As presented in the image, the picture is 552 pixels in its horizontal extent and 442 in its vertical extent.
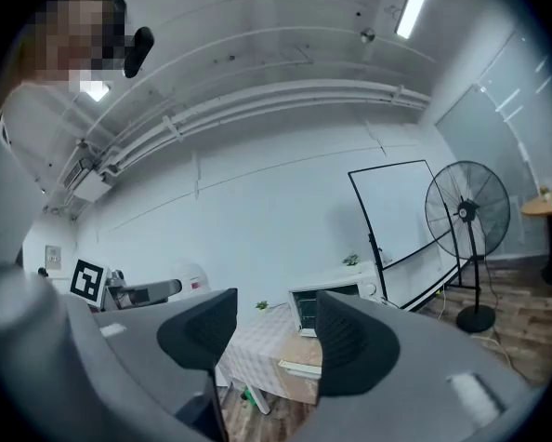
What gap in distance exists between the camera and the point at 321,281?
59.8 cm

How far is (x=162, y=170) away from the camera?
170.8 cm

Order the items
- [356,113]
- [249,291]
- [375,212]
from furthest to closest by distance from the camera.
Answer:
1. [356,113]
2. [249,291]
3. [375,212]

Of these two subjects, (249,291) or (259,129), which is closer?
(249,291)

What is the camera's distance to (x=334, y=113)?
1.709m

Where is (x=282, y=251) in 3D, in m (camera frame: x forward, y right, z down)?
(1.336, 0.067, 0.297)

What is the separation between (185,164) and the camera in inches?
66.18

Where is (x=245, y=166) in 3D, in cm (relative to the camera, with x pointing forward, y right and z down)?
(158.4, -35.7, -64.9)

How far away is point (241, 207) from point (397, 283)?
1848 millimetres

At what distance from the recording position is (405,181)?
1080 millimetres

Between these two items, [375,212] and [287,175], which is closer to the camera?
[375,212]

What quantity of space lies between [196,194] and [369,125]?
8.480ft

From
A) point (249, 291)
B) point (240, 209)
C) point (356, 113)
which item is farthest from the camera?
point (356, 113)

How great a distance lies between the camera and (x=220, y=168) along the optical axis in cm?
160.7

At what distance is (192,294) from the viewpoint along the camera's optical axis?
43.17 inches

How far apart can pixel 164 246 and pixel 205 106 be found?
64.44 inches

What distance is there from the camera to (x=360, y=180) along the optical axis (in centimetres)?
111.5

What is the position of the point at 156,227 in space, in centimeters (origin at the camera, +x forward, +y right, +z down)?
(151.1, -155.5, 7.8)

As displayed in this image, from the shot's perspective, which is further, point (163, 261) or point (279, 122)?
point (279, 122)

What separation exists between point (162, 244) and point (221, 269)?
885 millimetres

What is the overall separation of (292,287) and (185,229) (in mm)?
1420

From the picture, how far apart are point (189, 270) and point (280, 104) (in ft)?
6.474

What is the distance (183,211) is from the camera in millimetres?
1520
